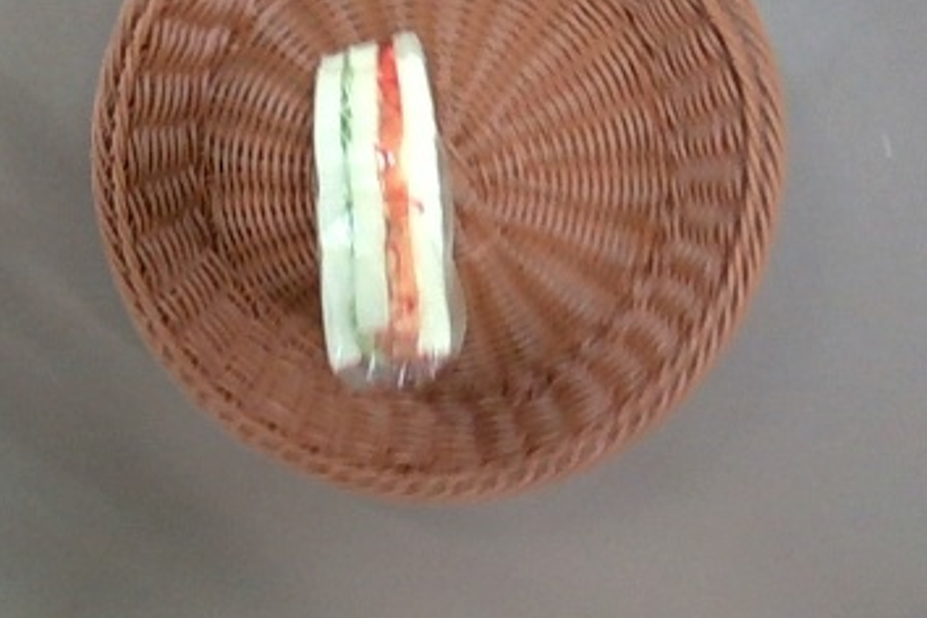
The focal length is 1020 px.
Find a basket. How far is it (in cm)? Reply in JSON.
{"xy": [598, 56], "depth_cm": 45.0}
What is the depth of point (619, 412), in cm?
46.6
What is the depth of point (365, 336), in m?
0.38
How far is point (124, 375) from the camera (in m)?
0.53
